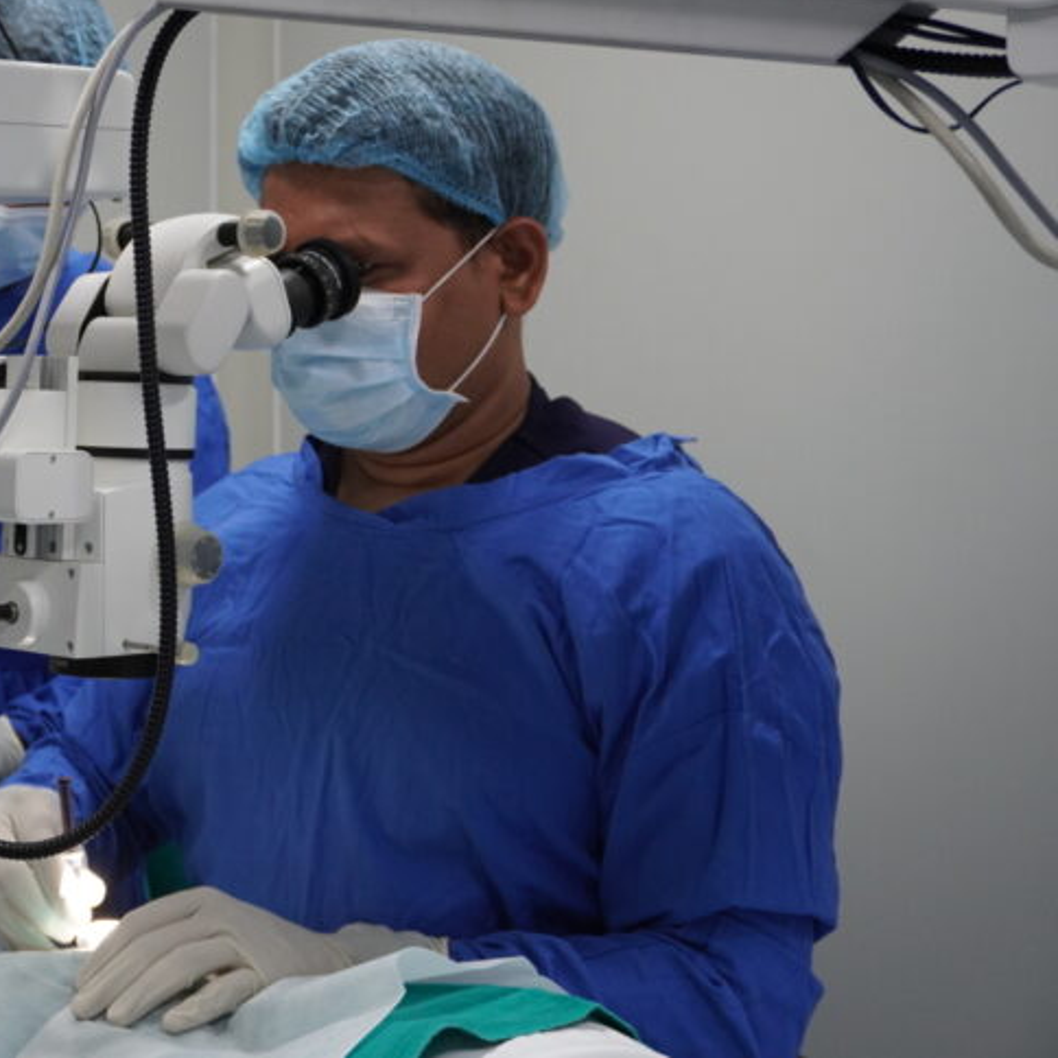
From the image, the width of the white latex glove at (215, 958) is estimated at 0.3 feet.
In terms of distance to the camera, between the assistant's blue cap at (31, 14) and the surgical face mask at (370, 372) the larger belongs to the assistant's blue cap.
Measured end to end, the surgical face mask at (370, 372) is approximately 0.6 feet.
